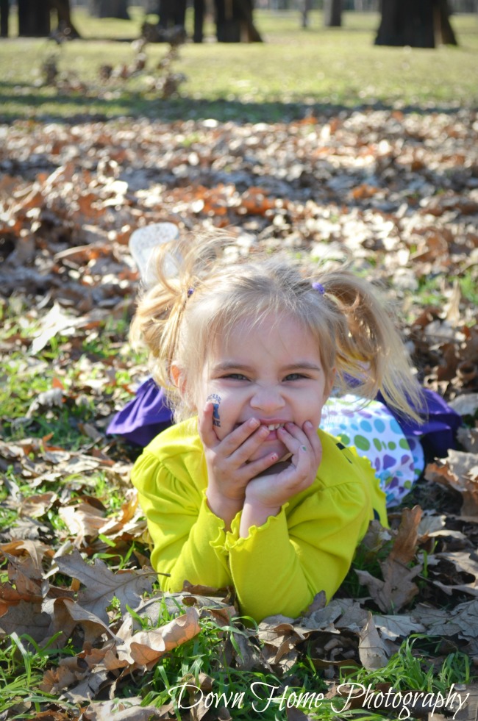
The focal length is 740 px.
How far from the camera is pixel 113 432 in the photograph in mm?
3457

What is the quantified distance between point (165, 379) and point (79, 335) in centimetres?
193

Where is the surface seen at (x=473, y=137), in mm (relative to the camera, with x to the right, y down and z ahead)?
(3180, -3026, 10008)

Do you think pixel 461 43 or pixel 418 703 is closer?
pixel 418 703

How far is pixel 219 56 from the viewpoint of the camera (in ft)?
78.5

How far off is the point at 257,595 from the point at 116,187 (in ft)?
18.7

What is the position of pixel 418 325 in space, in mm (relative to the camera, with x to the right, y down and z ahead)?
(1058, -208, 4352)

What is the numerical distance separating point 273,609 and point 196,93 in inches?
634

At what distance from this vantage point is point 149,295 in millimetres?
2979

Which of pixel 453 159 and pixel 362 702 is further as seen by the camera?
pixel 453 159

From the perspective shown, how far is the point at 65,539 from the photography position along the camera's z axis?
2918mm

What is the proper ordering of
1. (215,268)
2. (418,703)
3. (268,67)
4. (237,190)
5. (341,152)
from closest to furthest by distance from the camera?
(418,703) < (215,268) < (237,190) < (341,152) < (268,67)

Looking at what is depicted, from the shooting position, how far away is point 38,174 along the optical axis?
7.86m

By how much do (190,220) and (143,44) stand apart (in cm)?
1312

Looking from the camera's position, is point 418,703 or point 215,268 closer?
point 418,703

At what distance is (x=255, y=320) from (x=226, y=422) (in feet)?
1.09

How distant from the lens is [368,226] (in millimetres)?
6410

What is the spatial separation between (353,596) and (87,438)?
167 cm

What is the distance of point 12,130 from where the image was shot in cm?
1221

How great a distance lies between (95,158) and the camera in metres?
9.25

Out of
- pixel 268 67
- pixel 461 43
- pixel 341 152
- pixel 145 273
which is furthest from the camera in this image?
pixel 461 43

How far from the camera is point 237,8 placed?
2805 cm

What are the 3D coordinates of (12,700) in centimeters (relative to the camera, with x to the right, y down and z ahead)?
(-63, 95, 207)
